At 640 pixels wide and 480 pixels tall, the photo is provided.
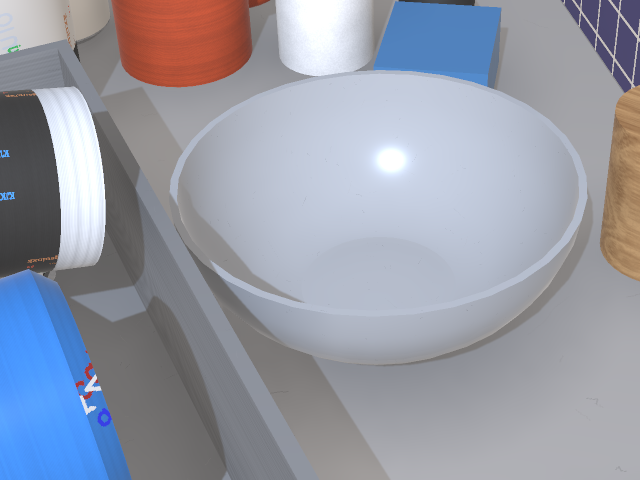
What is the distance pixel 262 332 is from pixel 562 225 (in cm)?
12.2

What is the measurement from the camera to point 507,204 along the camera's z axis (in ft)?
1.738

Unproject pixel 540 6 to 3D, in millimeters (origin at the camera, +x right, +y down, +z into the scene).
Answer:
(121, -128, 704)

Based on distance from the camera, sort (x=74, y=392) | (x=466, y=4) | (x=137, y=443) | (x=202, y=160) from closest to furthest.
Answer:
1. (x=74, y=392)
2. (x=137, y=443)
3. (x=202, y=160)
4. (x=466, y=4)

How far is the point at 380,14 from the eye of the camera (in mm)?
705

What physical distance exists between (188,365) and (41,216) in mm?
79

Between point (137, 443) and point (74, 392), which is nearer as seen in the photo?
point (74, 392)

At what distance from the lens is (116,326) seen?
50.9cm

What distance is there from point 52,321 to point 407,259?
0.730 ft

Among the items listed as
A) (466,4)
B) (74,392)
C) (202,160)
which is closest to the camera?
(74,392)

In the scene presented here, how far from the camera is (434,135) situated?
21.71 inches

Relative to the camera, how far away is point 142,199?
1.486 feet

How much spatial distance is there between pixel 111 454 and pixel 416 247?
229 mm

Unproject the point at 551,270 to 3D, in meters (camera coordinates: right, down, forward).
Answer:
(0.081, 0.011, 0.452)

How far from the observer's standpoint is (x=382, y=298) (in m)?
0.514

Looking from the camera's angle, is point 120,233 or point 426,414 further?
point 120,233

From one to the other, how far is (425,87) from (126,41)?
18.2 centimetres

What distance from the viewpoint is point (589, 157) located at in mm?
590

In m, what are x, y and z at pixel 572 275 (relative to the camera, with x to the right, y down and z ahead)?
(0.103, 0.014, 0.526)

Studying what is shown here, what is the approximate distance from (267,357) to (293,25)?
213 millimetres

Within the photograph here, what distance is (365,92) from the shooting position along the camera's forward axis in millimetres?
550

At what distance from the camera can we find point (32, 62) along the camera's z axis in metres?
0.539
